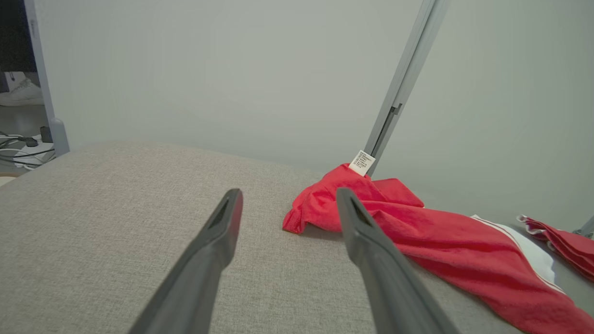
The camera sees the spot at (183, 225) at a depth of twenty-six centimetres.
From the lens, the spot at (331, 232) is about twenty-nine centimetres away.
Comparing how far the spot at (538, 58) and the spot at (524, 287) are from the camera, the nearer is the spot at (524, 287).
Measured from the camera, the spot at (132, 229) is twenty-four centimetres away.
Measured in 3D, the distance from the spot at (332, 180) to the spot at (363, 305) is fifteen centimetres.
